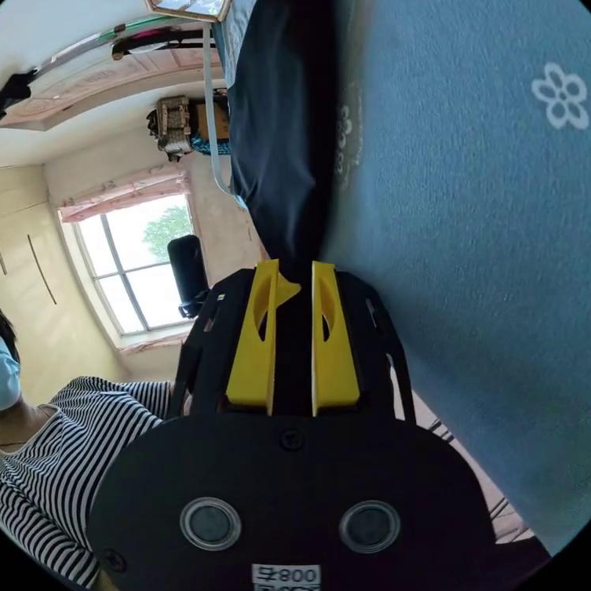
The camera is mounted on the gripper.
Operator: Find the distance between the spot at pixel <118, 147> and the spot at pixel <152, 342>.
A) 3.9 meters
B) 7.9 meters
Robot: A
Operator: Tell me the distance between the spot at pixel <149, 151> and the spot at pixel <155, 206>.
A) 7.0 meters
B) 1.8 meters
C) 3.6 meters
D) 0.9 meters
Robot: D
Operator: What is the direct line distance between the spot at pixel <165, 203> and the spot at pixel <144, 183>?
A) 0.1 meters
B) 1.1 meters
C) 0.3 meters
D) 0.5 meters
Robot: D
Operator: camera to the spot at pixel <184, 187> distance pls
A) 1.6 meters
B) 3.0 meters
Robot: B
